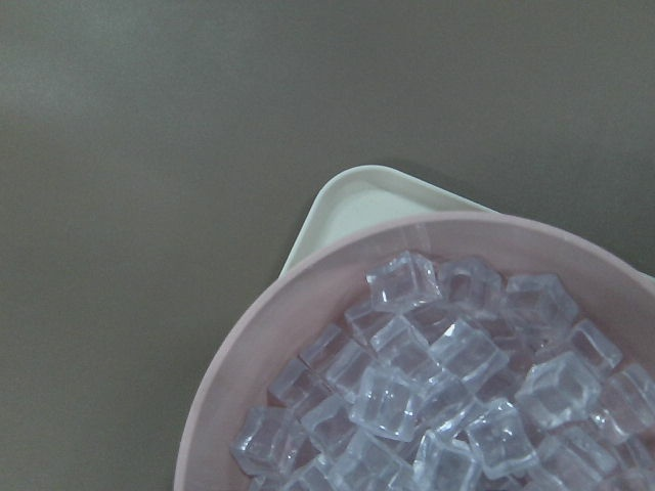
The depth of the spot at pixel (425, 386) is 19.8 centimetres.
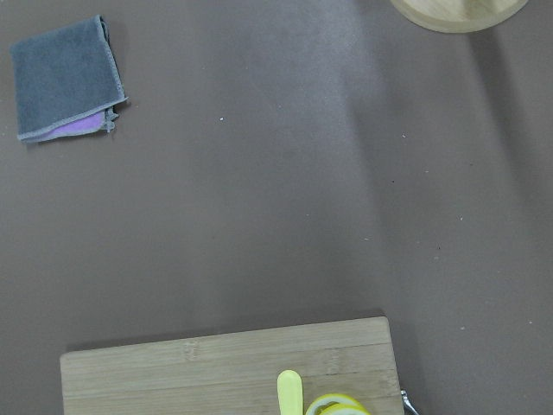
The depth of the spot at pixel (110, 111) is 43.6 centimetres.
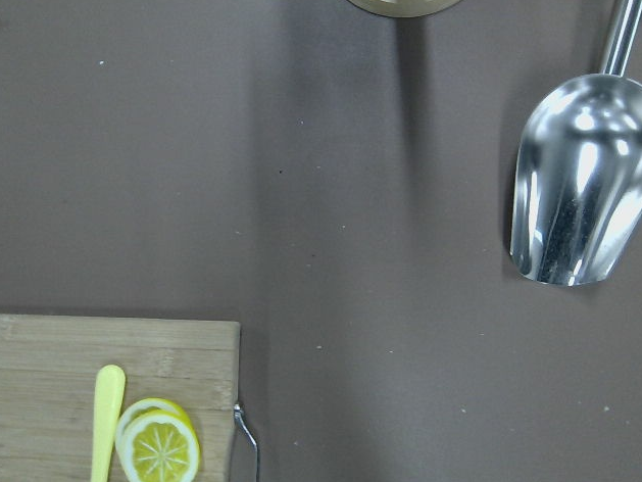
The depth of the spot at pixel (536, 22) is 37.4 centimetres.
